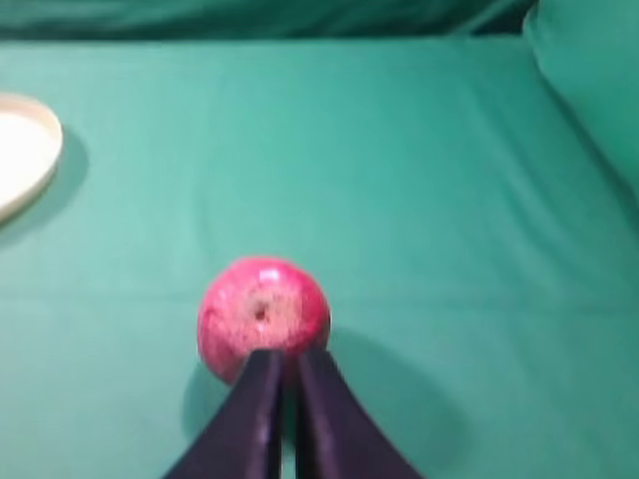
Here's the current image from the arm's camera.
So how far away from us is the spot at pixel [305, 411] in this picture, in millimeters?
96 millimeters.

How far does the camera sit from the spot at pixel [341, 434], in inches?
3.5 inches.

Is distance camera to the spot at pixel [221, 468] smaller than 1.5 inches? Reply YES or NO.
NO.

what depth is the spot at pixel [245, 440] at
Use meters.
0.086 meters.

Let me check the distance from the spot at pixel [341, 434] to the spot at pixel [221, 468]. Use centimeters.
1.7 centimeters.

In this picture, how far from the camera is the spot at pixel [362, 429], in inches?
3.5 inches.

